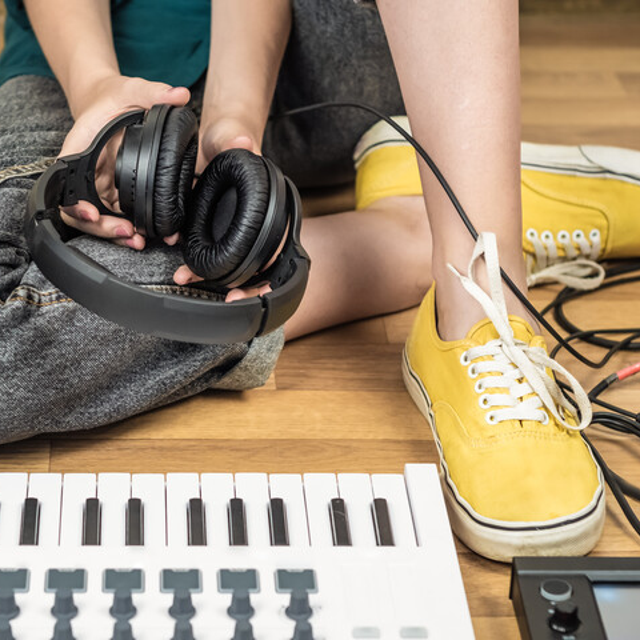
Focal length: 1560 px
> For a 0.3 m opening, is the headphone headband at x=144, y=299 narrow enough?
Yes
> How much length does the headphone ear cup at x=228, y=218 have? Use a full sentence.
Measured along its longest side, the headphone ear cup at x=228, y=218 is about 0.092 m.
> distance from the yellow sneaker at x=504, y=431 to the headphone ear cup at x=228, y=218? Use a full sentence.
The segment joining the yellow sneaker at x=504, y=431 and the headphone ear cup at x=228, y=218 has a length of 0.254 m.
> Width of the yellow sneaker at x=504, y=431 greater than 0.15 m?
No
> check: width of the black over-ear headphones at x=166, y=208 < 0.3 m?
Yes
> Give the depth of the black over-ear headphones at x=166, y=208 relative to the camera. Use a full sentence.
Judging by eye, the black over-ear headphones at x=166, y=208 are 1.056 m from the camera.
